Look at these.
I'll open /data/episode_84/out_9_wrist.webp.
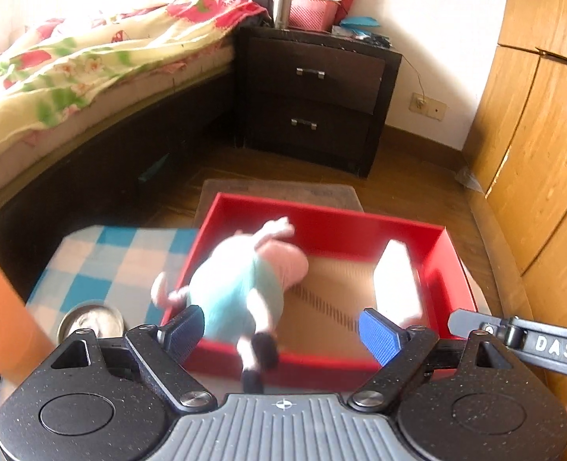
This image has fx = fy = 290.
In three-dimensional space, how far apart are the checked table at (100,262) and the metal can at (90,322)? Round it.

Around 18 cm.

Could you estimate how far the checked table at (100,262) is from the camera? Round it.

Around 31 cm.

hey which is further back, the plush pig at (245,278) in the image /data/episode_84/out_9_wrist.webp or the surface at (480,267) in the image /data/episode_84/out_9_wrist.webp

The surface at (480,267) in the image /data/episode_84/out_9_wrist.webp.

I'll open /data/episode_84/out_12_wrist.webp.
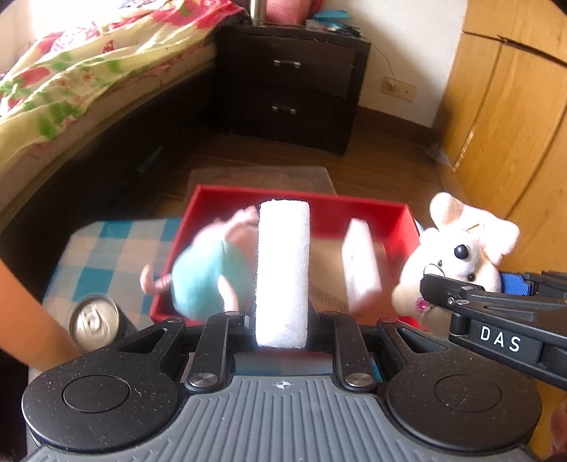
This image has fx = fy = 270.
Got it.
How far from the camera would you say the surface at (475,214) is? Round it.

Around 15 cm.

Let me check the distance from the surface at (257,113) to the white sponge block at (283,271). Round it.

Around 100 cm.

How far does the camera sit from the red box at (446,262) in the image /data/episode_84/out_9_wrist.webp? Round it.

Around 30 cm.

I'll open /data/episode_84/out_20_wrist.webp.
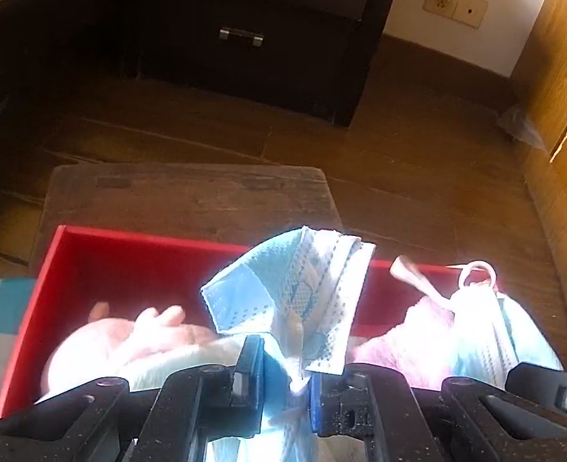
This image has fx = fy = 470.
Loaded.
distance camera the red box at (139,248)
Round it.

Around 26 cm.

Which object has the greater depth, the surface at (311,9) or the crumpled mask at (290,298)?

The surface at (311,9).

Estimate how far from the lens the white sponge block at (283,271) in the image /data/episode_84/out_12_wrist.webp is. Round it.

Around 9 cm.

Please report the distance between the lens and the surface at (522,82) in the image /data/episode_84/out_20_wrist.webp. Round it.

Around 111 cm.

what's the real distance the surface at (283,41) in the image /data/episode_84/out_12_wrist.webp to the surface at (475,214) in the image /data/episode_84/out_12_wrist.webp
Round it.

Around 87 cm.

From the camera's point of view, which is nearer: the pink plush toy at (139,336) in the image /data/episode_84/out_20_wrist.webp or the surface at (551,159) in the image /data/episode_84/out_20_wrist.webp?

The pink plush toy at (139,336) in the image /data/episode_84/out_20_wrist.webp.

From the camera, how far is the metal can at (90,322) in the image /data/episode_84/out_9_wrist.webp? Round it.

Around 16 cm.

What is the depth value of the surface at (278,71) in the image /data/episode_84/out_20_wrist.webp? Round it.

Around 93 cm.

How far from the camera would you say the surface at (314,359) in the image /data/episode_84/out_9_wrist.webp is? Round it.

Around 19 cm.

